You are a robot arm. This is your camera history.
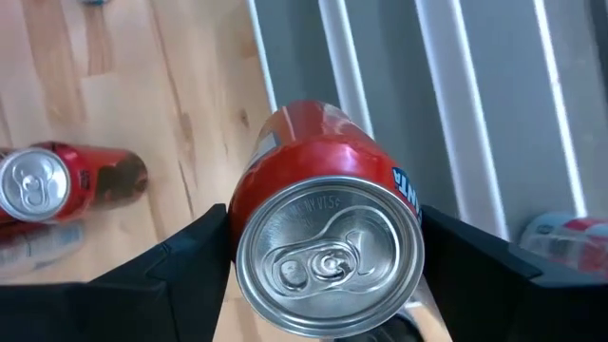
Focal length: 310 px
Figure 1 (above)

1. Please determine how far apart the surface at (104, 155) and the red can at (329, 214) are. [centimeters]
26.6 cm.
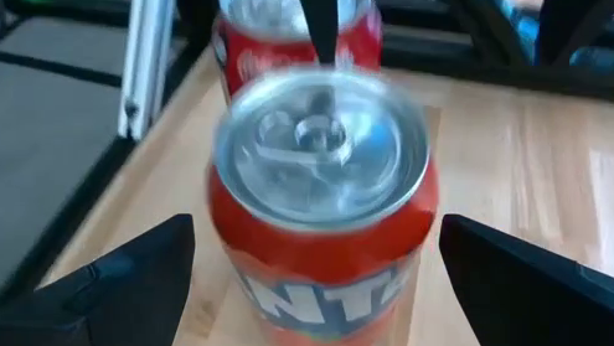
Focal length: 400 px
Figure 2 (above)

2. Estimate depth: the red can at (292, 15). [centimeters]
13.4 cm.
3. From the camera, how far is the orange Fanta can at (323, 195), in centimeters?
9.1 cm.
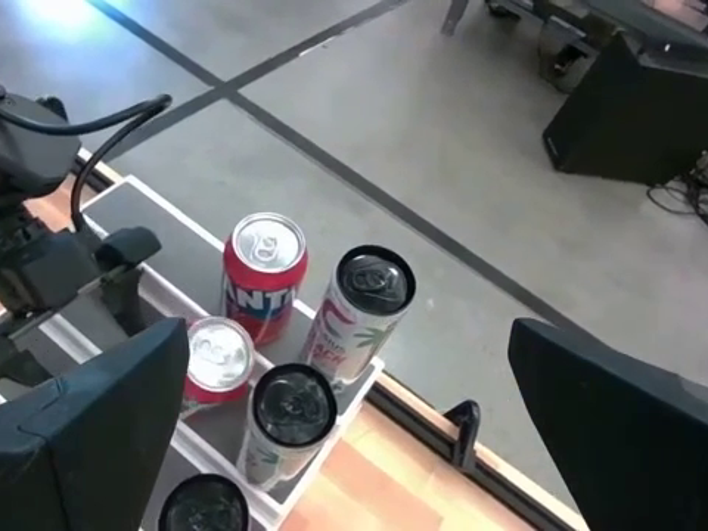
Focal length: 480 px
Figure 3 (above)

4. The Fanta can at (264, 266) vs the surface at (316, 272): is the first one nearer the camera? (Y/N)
Y.
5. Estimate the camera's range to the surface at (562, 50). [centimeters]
269.1 cm.
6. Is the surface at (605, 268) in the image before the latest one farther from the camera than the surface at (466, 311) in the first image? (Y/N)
Y.
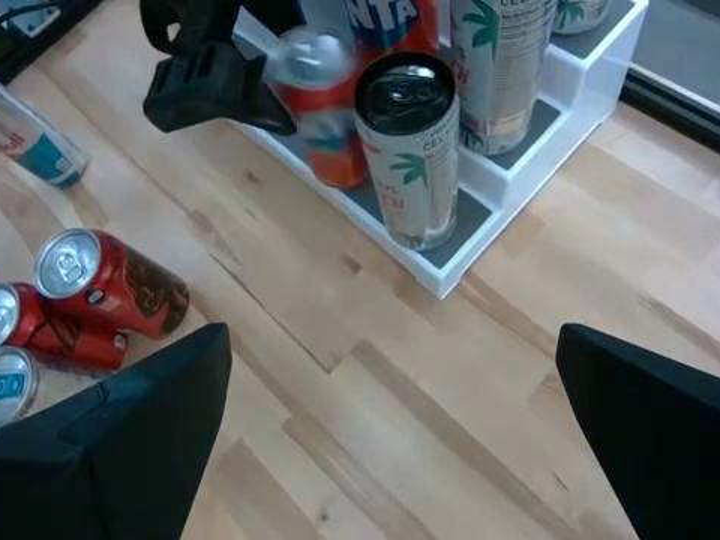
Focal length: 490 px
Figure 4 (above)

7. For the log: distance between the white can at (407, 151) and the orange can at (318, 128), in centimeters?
10.4 cm.
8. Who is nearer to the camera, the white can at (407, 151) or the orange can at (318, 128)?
The white can.
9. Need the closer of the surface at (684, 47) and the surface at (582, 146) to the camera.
The surface at (582, 146).
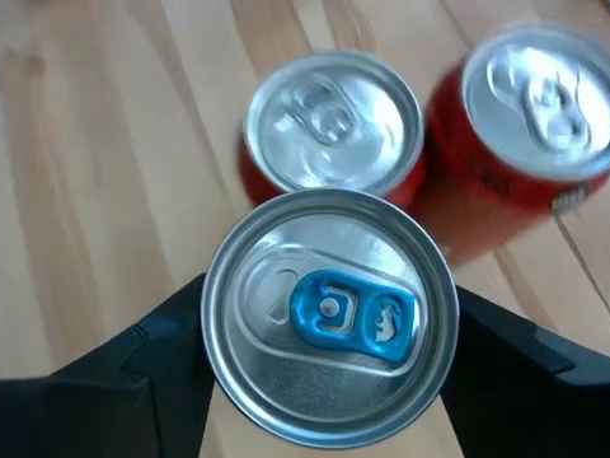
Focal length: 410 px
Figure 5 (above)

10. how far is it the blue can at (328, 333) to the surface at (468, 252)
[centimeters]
12.9 cm.
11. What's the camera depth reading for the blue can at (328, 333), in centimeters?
8.2 cm.
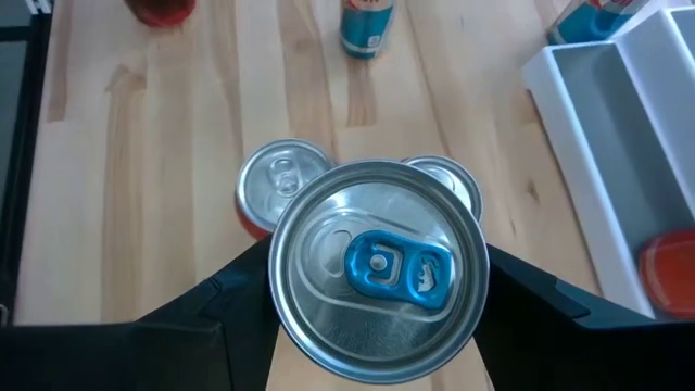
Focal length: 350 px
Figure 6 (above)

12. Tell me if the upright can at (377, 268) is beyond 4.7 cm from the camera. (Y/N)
Y.
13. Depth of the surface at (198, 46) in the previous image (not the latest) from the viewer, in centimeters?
28.1 cm.
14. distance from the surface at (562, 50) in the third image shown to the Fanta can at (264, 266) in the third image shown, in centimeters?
288.3 cm.
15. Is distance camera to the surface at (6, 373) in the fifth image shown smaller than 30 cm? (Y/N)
Y.
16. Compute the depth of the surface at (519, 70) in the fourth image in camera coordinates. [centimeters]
27.7 cm.
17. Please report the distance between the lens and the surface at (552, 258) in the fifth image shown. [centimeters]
24.0 cm.
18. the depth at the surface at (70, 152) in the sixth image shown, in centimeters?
31.9 cm.
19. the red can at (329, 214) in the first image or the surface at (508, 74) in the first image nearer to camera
The red can at (329, 214) in the first image.
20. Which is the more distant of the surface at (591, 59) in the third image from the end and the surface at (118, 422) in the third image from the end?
The surface at (591, 59) in the third image from the end.
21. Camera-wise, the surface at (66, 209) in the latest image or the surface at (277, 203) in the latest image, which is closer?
The surface at (277, 203) in the latest image.
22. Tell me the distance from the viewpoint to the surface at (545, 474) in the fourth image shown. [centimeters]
35.3 cm.
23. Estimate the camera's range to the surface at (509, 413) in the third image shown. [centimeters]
155.4 cm.
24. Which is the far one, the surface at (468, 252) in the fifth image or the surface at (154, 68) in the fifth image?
The surface at (154, 68) in the fifth image.
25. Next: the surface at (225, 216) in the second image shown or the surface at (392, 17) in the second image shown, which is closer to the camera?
The surface at (225, 216) in the second image shown.
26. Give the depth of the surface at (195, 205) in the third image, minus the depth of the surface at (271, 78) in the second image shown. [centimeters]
157.7 cm.
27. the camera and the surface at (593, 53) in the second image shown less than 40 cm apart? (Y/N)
Y.
